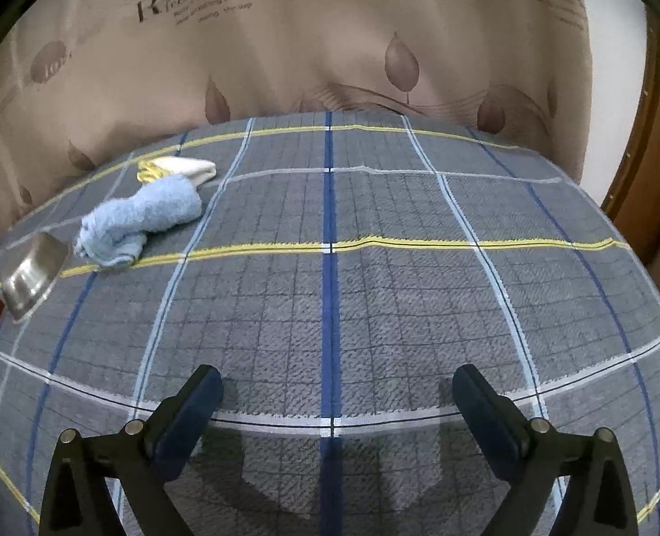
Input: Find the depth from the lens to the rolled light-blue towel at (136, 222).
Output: I'd estimate 17.6 centimetres.
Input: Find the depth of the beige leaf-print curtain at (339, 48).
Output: I'd estimate 28.2 centimetres.
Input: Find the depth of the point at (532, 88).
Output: I'd estimate 27.5 centimetres.
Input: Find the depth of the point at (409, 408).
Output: I'd estimate 10.4 centimetres.
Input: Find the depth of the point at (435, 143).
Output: I'd estimate 29.9 centimetres.
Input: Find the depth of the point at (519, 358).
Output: I'd estimate 11.3 centimetres.
